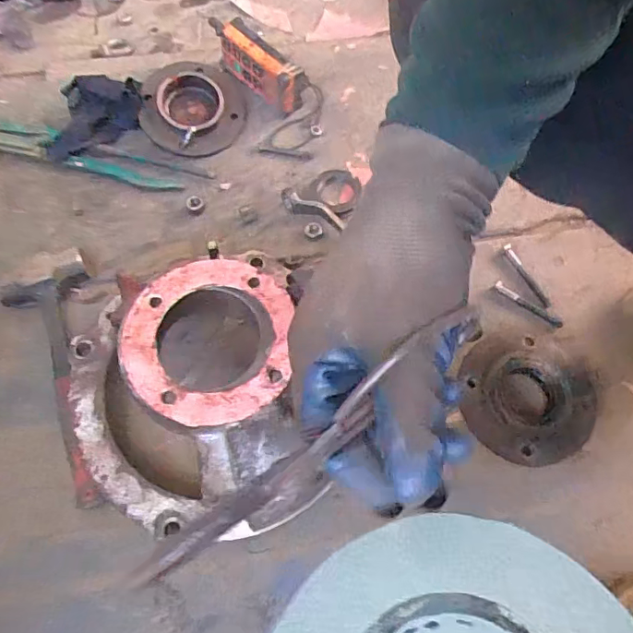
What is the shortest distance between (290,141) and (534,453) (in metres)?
0.545

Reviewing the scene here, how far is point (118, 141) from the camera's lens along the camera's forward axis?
76.5cm

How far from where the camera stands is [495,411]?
580 millimetres

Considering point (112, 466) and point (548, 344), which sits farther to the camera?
point (548, 344)

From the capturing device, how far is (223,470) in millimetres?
482

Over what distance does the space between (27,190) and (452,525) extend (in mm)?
772

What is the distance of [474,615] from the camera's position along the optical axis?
204mm

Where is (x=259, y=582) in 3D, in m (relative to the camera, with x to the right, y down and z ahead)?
(-0.058, 0.274, 0.530)

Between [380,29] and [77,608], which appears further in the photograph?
[380,29]

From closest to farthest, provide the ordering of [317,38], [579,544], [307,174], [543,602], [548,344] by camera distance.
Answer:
[543,602]
[579,544]
[548,344]
[307,174]
[317,38]

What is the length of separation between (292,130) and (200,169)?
15.3cm

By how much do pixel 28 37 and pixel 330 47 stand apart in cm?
54.3

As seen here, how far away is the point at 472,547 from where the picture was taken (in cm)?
21.4

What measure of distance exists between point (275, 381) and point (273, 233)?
0.312 m

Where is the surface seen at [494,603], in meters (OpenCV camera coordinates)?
(0.071, 0.114, 0.205)

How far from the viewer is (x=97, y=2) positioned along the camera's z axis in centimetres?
97.2

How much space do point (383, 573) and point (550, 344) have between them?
49.2cm

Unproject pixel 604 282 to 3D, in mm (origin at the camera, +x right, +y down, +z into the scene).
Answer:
(370, -43, 661)

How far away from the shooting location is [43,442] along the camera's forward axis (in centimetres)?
61.4

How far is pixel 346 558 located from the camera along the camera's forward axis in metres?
0.217

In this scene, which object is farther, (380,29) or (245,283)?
(380,29)

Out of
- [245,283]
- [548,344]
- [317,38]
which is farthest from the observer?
[317,38]

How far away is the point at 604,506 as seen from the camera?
1.827ft
